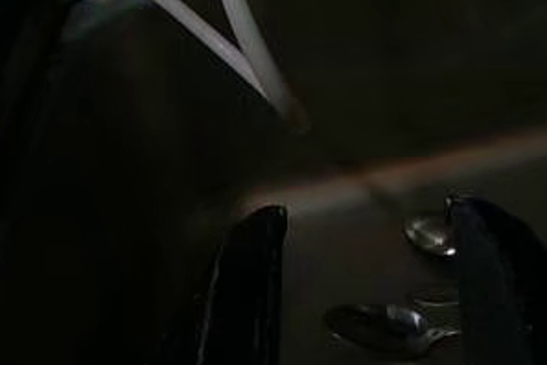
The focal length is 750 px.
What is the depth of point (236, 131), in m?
0.518
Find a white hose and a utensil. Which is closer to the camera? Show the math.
White hose: at (251, 61), depth ≈ 34.0 cm
Utensil: at (395, 330), depth ≈ 46.4 cm
Comparison: 34.0 < 46.4
Closer to the camera: white hose
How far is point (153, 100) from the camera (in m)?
0.476
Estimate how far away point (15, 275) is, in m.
0.289
